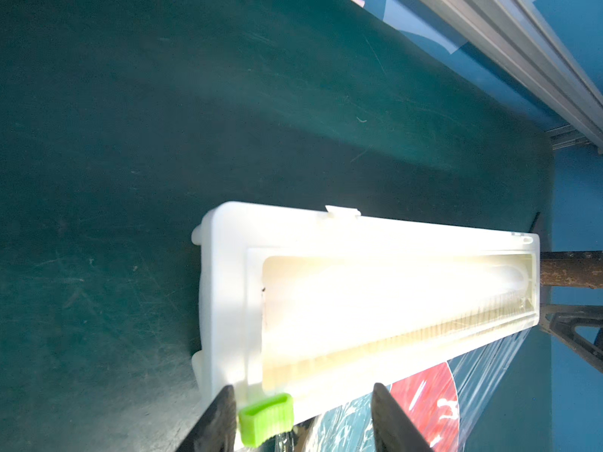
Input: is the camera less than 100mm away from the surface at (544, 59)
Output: No
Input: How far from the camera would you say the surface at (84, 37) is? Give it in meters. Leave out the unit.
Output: 0.14
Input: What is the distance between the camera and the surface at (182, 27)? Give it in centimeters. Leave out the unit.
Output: 16
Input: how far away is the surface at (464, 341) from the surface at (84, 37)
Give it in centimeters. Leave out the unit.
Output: 30
